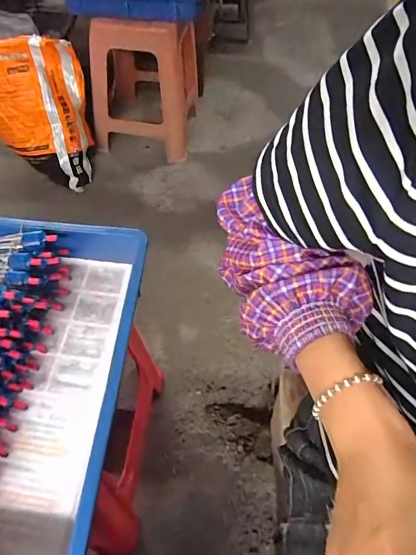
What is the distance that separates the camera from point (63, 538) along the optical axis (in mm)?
427

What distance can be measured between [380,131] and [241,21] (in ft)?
6.946

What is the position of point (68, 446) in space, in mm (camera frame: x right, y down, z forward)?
(-162, 186, 469)

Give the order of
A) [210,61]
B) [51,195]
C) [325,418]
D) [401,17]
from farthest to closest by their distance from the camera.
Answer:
[210,61] > [51,195] > [325,418] > [401,17]

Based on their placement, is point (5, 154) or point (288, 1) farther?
point (288, 1)

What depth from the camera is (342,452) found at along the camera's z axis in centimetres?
26.8

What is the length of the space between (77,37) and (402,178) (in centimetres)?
164.2

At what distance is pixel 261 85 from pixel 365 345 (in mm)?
1952

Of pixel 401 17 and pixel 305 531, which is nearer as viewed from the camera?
pixel 401 17

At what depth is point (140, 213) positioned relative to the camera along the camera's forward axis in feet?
4.666

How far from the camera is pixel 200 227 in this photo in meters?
1.346

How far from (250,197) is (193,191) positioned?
1.051 metres

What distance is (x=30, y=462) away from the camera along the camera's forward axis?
1.496ft

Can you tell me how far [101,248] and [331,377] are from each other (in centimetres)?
38.3

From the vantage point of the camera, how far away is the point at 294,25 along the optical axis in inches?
79.11

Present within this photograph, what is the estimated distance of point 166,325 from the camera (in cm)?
107.2

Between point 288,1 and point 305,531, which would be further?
point 288,1

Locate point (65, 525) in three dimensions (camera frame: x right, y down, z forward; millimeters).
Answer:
(-148, 247, 432)

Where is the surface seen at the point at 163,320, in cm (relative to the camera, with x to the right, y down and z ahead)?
(-12.3, 10.4, 107.8)

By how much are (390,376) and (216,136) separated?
4.134 feet

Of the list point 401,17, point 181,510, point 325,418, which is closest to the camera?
point 401,17

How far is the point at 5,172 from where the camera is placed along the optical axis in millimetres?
1334

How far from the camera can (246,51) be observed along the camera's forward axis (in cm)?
190.2
